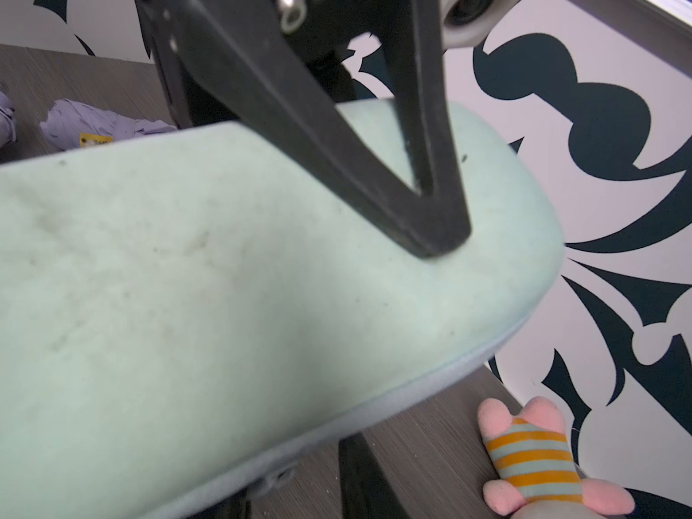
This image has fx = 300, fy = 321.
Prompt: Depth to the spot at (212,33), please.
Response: 5.8 centimetres.

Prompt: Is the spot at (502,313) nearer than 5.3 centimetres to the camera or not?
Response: No.

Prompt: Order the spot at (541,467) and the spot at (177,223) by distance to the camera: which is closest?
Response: The spot at (177,223).

